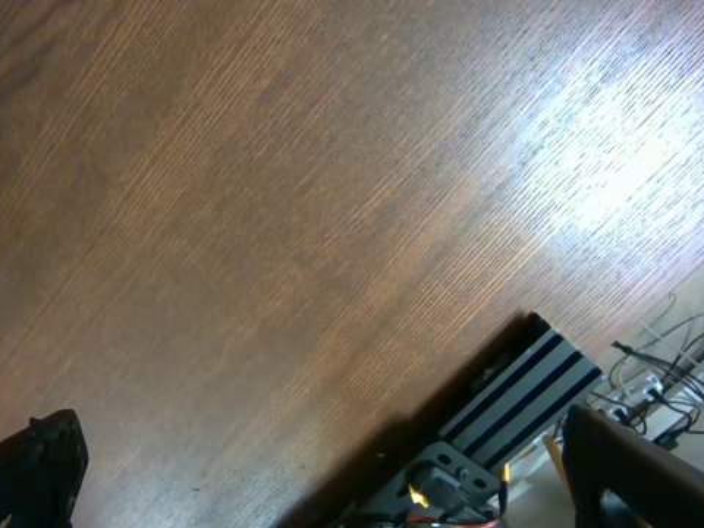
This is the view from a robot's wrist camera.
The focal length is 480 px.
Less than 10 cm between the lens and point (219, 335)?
no
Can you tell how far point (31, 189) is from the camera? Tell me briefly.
The camera is 25.9 cm from point (31, 189).
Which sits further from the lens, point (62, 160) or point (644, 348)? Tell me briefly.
Point (644, 348) is further.
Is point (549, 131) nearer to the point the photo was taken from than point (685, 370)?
yes
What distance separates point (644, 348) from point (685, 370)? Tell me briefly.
About 9.7 cm apart.
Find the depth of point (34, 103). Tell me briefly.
I'd estimate 24.3 cm.
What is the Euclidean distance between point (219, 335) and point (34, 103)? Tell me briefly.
About 17.0 cm.
